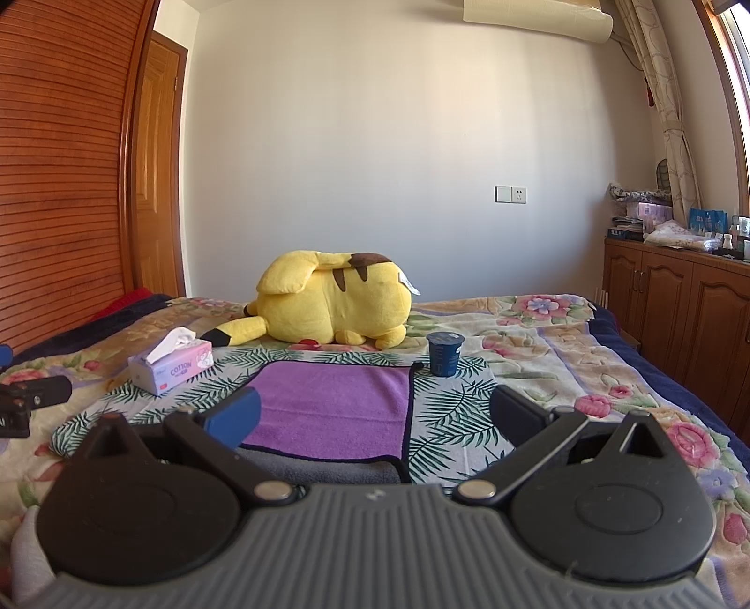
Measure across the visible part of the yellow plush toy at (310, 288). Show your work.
Actual size: about 20.8 cm
Edge pixels: (309, 339), (311, 251)
Size in pixels = sqrt((311 - 309)^2 + (339 - 251)^2) = 88 px
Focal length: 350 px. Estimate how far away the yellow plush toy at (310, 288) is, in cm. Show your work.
Distance from the camera = focal length * actual size / size in pixels = 350 * 20.8 / 88 = 82.7 cm
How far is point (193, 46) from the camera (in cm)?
154.6
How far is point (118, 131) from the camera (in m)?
0.766
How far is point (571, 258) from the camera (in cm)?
163.7
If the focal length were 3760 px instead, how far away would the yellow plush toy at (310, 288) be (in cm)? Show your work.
Distance from the camera = focal length * actual size / size in pixels = 3760 * 20.8 / 88 = 888.7 cm
